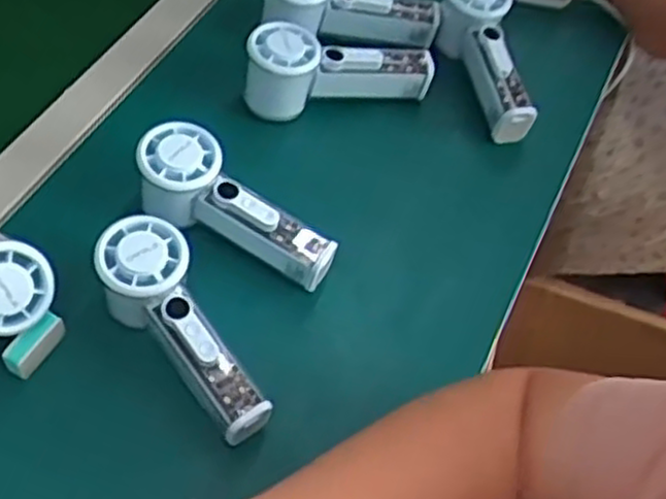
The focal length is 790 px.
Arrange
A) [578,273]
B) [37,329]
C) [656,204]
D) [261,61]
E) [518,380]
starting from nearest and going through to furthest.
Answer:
[518,380] → [37,329] → [261,61] → [656,204] → [578,273]

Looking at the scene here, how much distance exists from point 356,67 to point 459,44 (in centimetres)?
13.1

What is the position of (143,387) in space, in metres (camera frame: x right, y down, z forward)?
(-0.125, 0.091, 0.517)

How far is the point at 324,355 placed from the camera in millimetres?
553

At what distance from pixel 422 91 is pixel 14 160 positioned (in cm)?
33.3

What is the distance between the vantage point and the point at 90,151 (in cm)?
60.6

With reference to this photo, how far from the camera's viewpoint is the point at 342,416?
55.0 centimetres

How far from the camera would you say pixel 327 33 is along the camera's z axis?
678 millimetres

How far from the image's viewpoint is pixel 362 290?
58.2 centimetres

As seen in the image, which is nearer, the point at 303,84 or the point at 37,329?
the point at 37,329

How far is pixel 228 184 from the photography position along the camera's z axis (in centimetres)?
53.7

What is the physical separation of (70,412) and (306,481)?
0.208 meters

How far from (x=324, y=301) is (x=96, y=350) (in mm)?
160

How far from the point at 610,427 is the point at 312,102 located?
37.2 cm

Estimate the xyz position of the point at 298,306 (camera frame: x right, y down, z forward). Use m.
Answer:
(-0.025, 0.040, 0.556)

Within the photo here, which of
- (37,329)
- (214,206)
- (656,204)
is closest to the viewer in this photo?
(37,329)

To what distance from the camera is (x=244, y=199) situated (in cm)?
53.5

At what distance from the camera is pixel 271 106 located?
63.4cm

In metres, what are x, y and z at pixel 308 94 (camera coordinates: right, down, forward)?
(-0.020, -0.123, 0.629)

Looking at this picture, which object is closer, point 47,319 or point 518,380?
point 518,380

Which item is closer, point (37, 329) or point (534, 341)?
point (37, 329)

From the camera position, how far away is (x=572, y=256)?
108.8 centimetres

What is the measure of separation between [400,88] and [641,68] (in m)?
0.381
